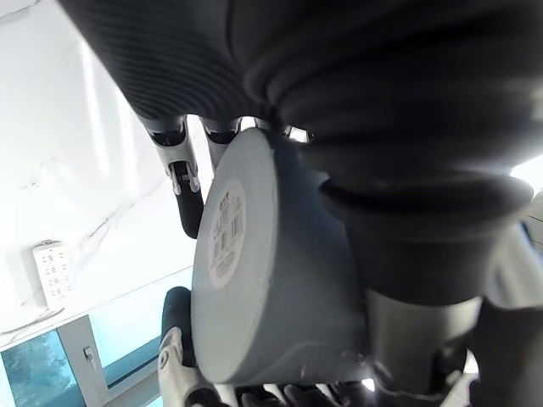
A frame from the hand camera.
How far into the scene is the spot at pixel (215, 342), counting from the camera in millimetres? 91mm
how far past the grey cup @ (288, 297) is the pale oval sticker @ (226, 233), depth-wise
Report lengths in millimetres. 32mm
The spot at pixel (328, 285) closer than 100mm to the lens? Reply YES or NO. YES
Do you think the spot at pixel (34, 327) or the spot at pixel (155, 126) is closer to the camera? the spot at pixel (155, 126)
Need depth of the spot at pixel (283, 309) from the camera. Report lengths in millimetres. 70mm
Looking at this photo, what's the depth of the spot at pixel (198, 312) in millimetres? 118mm
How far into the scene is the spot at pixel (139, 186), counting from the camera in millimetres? 697mm
